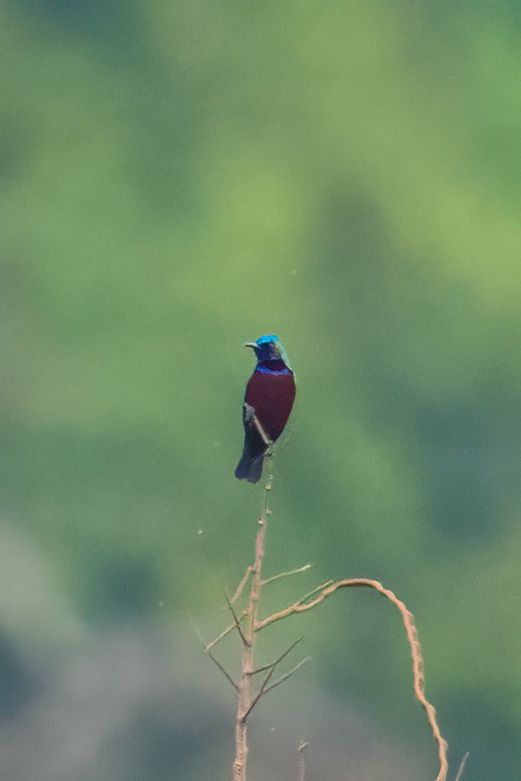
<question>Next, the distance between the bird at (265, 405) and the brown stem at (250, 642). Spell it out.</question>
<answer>Twenty-six centimetres.</answer>
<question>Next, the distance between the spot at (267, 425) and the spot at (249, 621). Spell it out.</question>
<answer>Twenty-three centimetres.</answer>
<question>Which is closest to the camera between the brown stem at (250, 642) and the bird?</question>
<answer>The brown stem.</answer>
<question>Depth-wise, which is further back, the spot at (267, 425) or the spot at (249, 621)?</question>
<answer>The spot at (267, 425).</answer>
